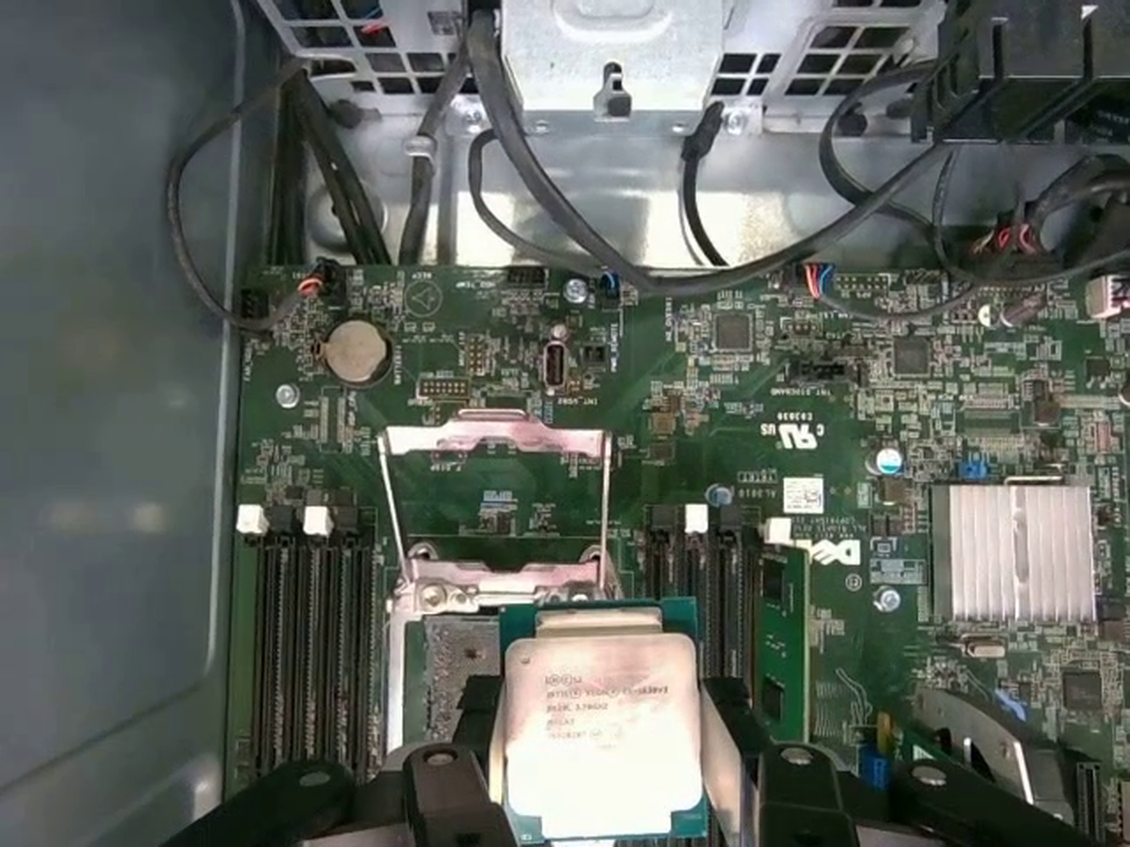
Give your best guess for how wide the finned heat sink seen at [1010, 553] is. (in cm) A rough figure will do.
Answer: Close to 5cm.
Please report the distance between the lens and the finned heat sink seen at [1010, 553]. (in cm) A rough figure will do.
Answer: 21cm or so.
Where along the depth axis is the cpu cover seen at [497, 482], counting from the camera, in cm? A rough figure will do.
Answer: Around 23cm.
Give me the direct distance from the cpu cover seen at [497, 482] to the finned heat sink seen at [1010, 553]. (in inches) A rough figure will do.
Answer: About 6in.
